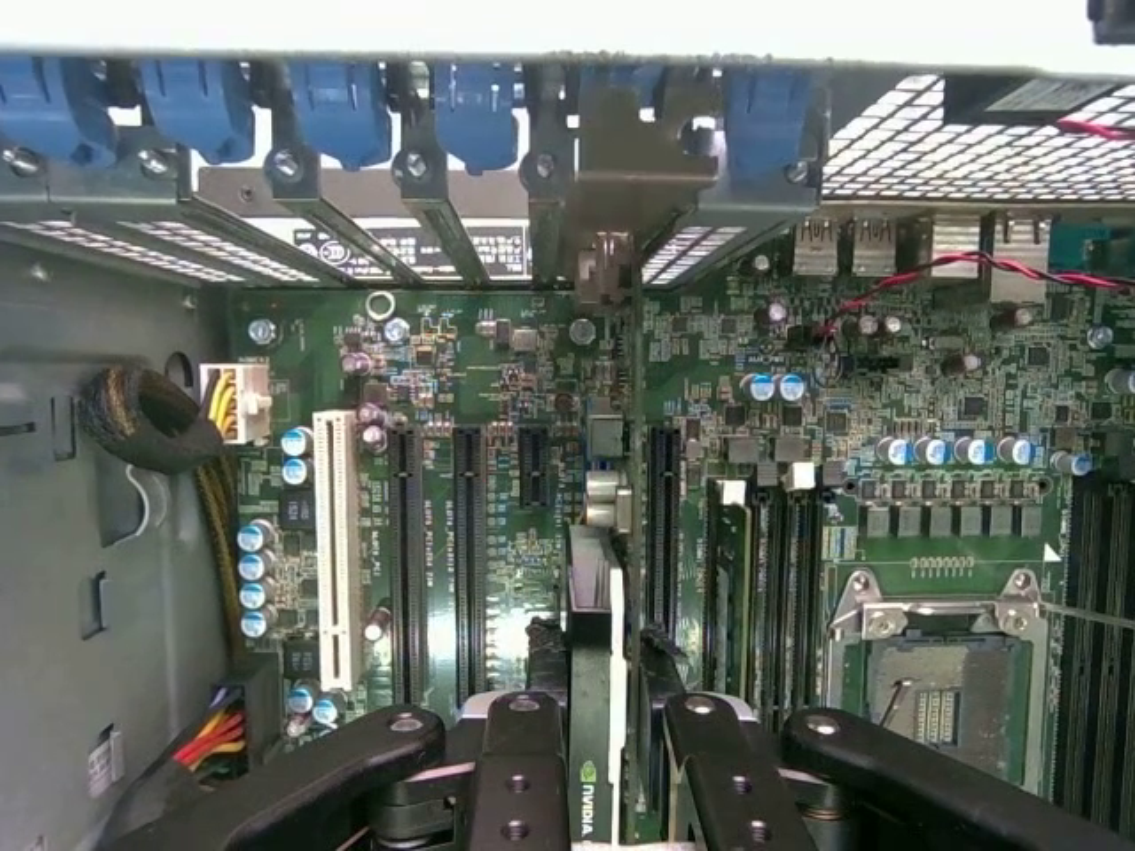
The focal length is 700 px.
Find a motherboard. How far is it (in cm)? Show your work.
Position in the image: (837, 509)
Edges: (240, 469), (1123, 532)
Apparent span = √((1123 - 240)² + (532 - 469)²) = 885 px
Actual span ≈ 29.0 cm
Distance = focal length × actual span / apparent span = 700 × 29.0 / 885 = 22.9 cm
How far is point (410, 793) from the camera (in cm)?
9.2
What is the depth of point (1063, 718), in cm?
23.7
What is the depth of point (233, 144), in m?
0.103
